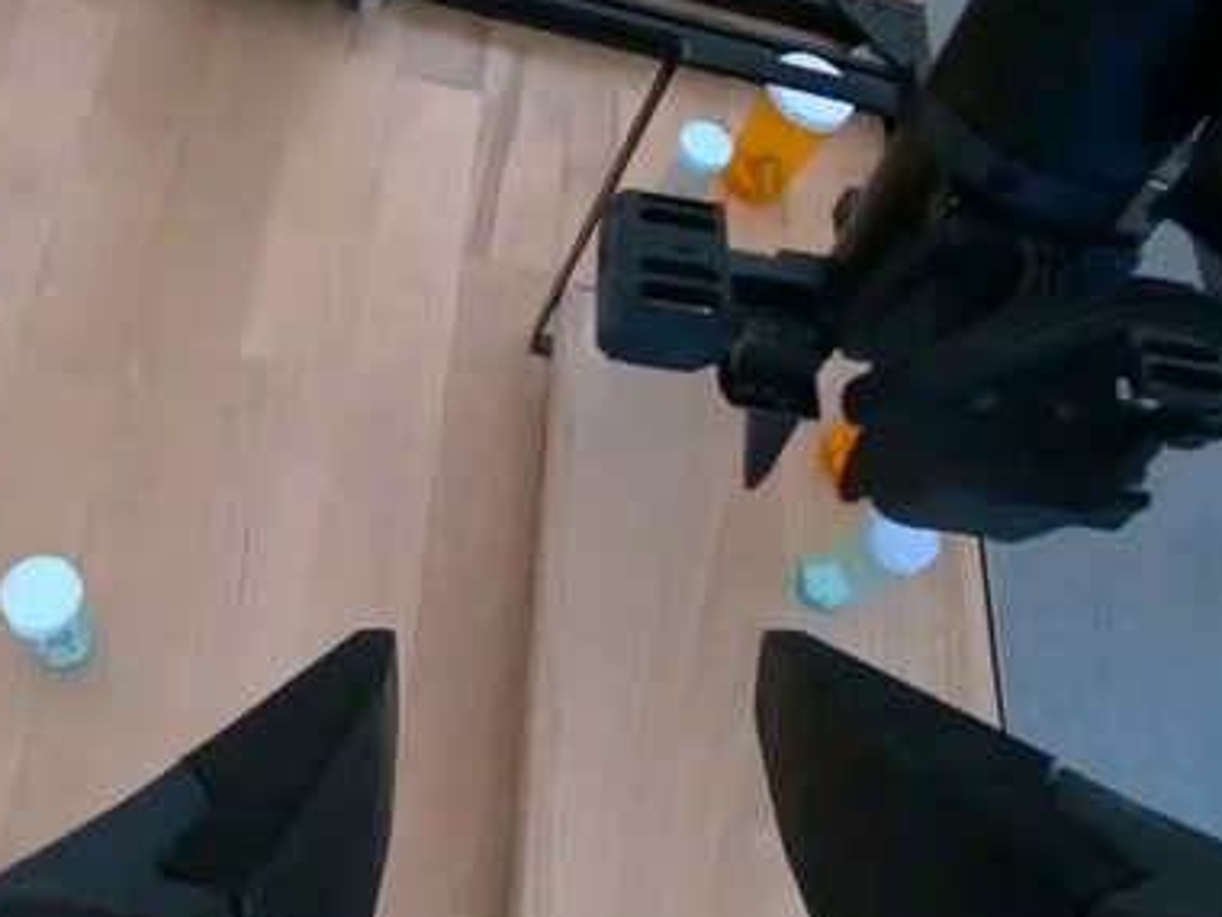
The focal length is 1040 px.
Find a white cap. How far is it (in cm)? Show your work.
Position in the image: (40, 583)
Endpoints: (1, 598), (82, 598)
Size in the image = 82 - 1 = 81 px
Actual size ~ 2.6 cm
Distance from the camera = focal length * actual size / size in the image = 1040 * 2.6 / 81 = 33.4 cm
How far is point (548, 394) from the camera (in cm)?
45.2
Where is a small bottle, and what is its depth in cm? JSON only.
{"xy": [705, 149], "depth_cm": 49.7}
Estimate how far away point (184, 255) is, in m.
0.484
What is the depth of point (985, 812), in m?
0.068
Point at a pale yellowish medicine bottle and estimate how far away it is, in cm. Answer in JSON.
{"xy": [799, 117], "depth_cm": 51.7}
